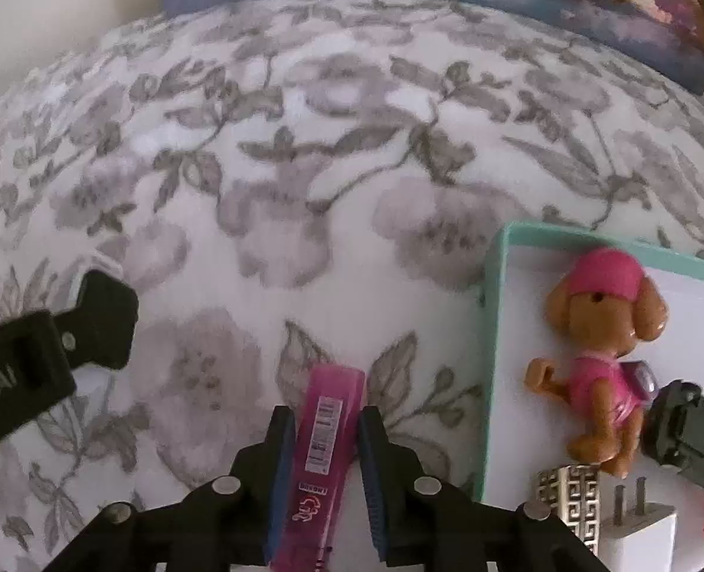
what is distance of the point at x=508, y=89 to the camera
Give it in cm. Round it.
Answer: 19 cm
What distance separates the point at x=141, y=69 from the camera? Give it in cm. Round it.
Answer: 24 cm
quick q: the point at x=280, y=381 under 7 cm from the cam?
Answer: No
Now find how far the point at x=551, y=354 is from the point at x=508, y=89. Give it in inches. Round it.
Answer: 6 in
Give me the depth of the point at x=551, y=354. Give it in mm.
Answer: 124 mm
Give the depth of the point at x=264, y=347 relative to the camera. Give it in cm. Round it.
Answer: 14 cm
